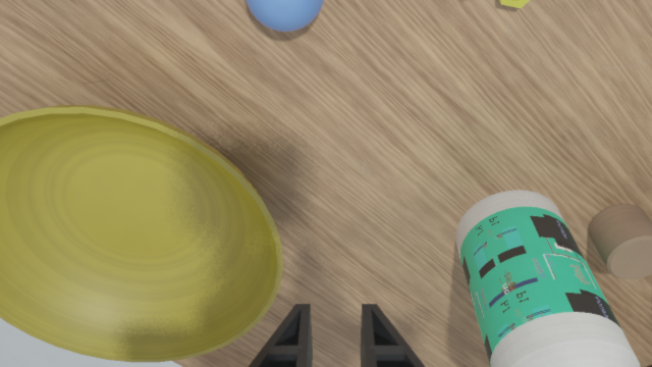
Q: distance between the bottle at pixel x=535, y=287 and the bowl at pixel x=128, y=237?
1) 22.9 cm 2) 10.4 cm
1
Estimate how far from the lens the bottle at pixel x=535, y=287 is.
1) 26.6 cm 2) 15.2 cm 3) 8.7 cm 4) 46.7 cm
1
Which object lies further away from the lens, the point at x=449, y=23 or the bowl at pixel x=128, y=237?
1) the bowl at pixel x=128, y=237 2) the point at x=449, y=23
1
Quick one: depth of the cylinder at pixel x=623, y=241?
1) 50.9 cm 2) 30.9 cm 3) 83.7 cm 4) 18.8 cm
2
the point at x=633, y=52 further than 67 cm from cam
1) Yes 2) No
2
